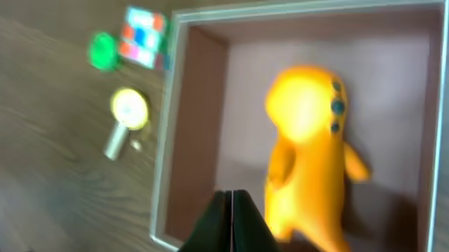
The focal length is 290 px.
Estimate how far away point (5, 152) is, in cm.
57.4
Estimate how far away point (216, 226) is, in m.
0.068
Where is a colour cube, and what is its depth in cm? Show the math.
Location: (142, 45)
Opposite edges: (142, 65), (151, 12)
Span in the image = √((151 − 142)² + (65 − 12)²) = 54 px
True span ≈ 5.8 cm
Distance = focal length × true span / span in the image = 290 × 5.8 / 54 = 31.1 cm
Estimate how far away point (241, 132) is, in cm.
30.9
